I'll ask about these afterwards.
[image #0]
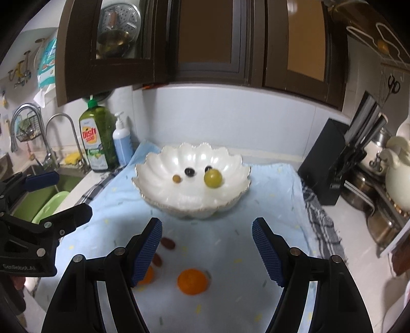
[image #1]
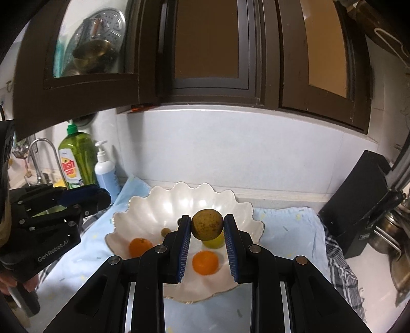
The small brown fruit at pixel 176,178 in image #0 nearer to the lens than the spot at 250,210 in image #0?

No.

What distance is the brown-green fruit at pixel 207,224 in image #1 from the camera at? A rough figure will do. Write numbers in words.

Eleven centimetres.

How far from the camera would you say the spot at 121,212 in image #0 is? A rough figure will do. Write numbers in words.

Thirty-three centimetres.

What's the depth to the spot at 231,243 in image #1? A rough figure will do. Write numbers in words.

Eight centimetres.

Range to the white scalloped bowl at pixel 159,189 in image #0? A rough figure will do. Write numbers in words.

Forty centimetres.

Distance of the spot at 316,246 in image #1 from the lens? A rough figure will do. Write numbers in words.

Twenty-six centimetres.

